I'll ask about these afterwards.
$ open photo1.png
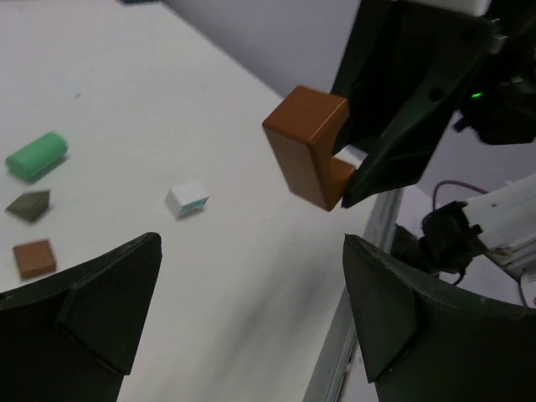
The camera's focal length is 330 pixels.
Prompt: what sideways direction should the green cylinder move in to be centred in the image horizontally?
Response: right

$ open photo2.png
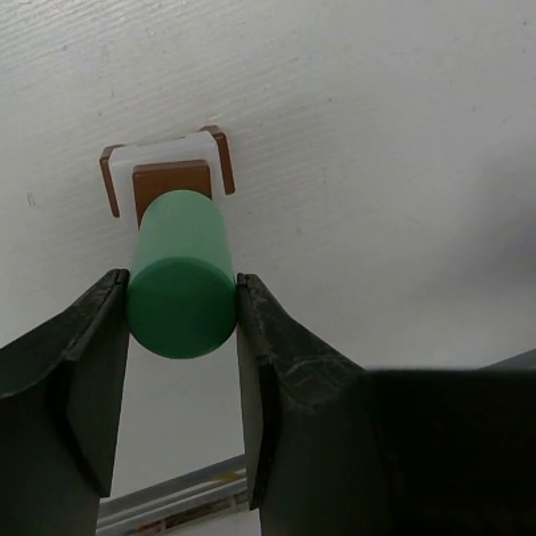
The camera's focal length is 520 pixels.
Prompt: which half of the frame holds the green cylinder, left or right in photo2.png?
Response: left

